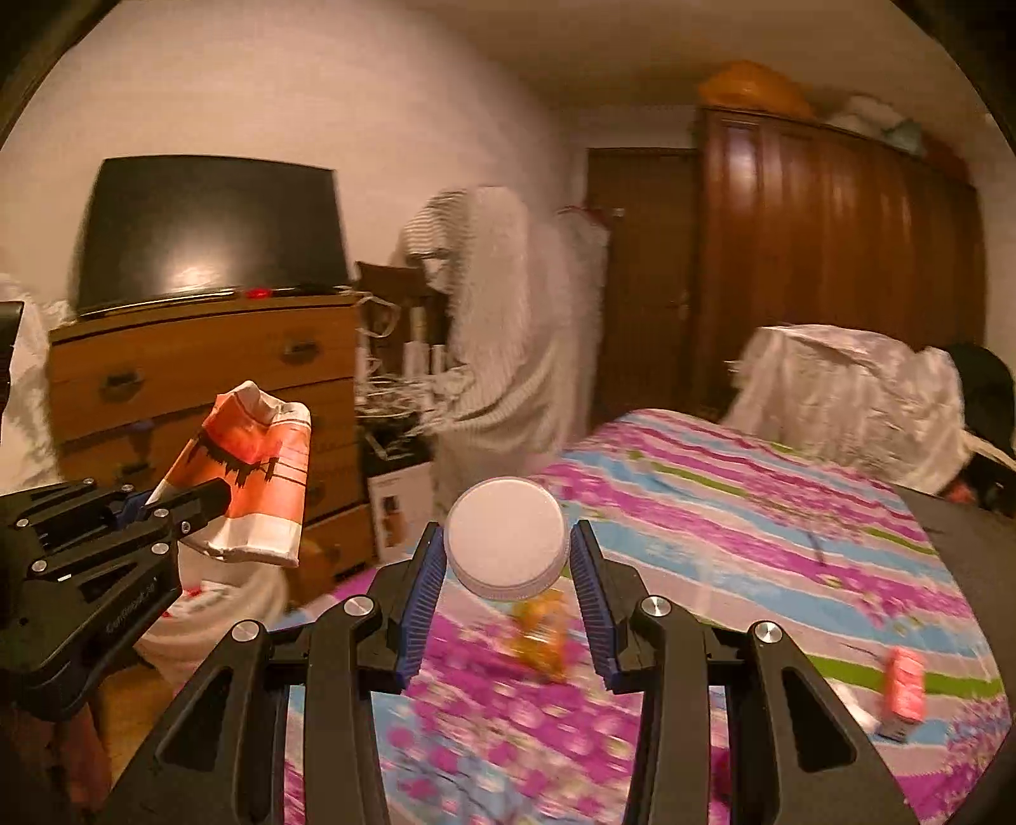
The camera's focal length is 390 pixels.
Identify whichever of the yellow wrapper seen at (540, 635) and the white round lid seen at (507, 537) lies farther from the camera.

the yellow wrapper

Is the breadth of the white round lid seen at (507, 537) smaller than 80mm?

yep

